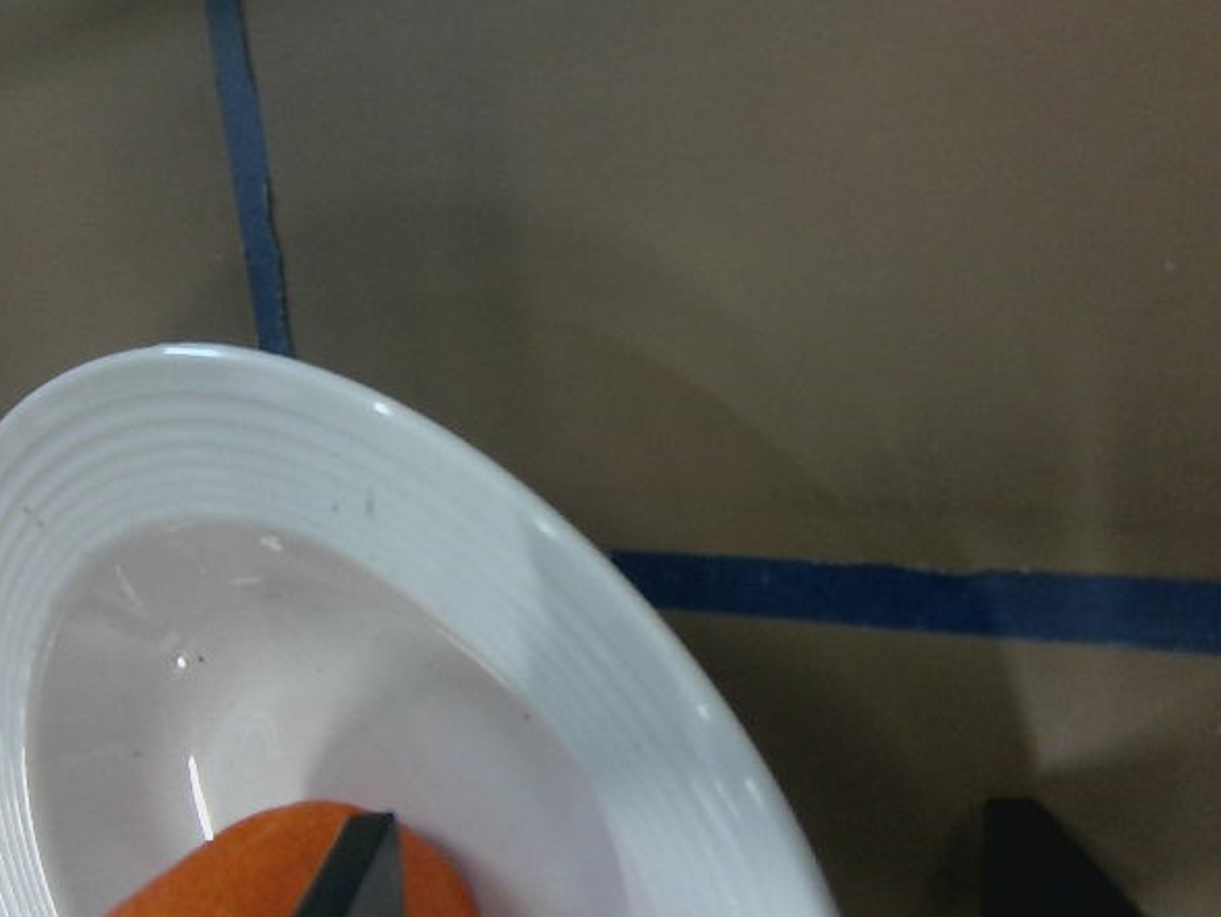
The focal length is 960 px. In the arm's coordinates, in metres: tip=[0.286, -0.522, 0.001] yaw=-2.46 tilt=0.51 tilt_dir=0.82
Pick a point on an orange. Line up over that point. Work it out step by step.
Orange: at (241, 886)
Spot straight below the gripper: (685, 828)
Error right in the image ~ -0.063 m
Error up in the image ~ -0.007 m
Image right, in the arm's axes = (cos(yaw), sin(yaw)) = (cos(-2.46), sin(-2.46)) = (-0.777, -0.630)
Image up, in the arm's axes = (-sin(yaw), cos(yaw)) = (0.630, -0.777)
Move = error right * image right + error up * image up = -0.063 * (-0.777, -0.630) + (-0.007) * (0.630, -0.777) = (0.045, 0.045) m
New position = tip + move = (0.286, -0.522) + (0.045, 0.045) = (0.331, -0.477) m
Length of the move = sqrt(0.045**2 + 0.045**2) = 0.064 m
Lined up before moving (within 0.02 m)? 0.064 >= 0.02, so no
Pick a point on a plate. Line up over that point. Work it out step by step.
Plate: at (245, 590)
Spot straight below the gripper: (685, 828)
Error right in the image ~ -0.088 m
Error up in the image ~ 0.033 m
Image right, in the arm's axes = (cos(yaw), sin(yaw)) = (cos(-2.46), sin(-2.46)) = (-0.777, -0.630)
Image up, in the arm's axes = (-sin(yaw), cos(yaw)) = (0.630, -0.777)
Move = error right * image right + error up * image up = -0.088 * (-0.777, -0.630) + 0.033 * (0.630, -0.777) = (0.089, 0.030) m
New position = tip + move = (0.286, -0.522) + (0.089, 0.030) = (0.375, -0.492) m
Length of the move = sqrt(0.089**2 + 0.030**2) = 0.094 m
Lined up before moving (within 0.02 m)? 0.094 >= 0.02, so no
